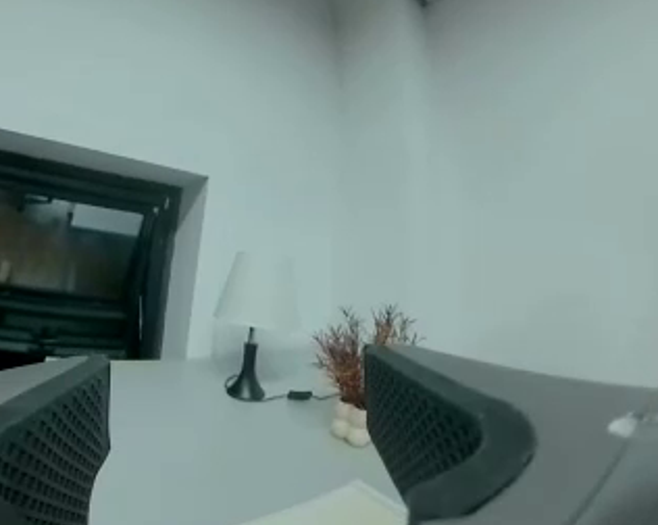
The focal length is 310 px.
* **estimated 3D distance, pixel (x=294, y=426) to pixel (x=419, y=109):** 1112 millimetres
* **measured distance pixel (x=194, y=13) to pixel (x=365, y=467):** 1396 millimetres
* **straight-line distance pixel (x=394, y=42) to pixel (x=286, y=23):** 479 millimetres
